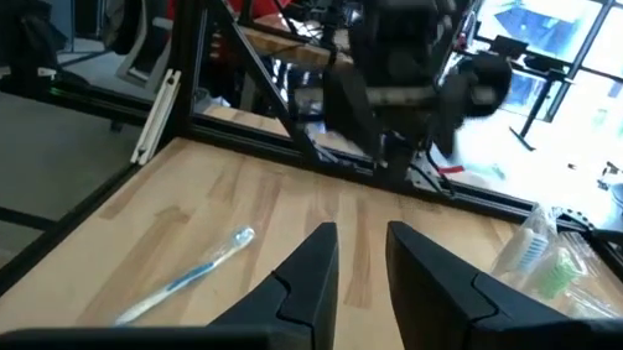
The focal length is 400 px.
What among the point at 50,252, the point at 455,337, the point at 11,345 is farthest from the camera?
the point at 50,252

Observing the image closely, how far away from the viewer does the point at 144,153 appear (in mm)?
563

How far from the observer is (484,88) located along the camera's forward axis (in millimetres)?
339

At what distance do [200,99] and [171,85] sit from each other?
6.4cm

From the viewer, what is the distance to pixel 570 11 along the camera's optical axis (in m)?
3.88

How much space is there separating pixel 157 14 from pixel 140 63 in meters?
0.26

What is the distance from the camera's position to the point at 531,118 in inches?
164.73

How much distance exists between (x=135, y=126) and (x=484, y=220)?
578mm

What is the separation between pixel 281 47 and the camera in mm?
1554

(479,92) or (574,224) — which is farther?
(574,224)

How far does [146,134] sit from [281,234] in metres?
0.25

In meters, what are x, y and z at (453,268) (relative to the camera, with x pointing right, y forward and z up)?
(0.026, 0.073, -0.017)

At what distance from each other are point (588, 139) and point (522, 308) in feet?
16.57

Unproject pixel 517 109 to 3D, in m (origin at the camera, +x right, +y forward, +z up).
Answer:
(2.200, 4.196, 0.702)

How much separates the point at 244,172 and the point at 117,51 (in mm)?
1779

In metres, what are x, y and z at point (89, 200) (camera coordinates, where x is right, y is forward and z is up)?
(-0.248, 0.462, -0.029)

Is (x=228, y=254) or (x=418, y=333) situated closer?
(x=418, y=333)

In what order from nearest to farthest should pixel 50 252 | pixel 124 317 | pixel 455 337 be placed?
1. pixel 455 337
2. pixel 124 317
3. pixel 50 252

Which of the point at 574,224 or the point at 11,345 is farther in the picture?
the point at 574,224

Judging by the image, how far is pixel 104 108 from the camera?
653 millimetres

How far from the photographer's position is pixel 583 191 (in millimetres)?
3216

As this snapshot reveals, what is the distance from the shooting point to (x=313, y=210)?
55.5 centimetres

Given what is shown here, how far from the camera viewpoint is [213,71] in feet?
5.47
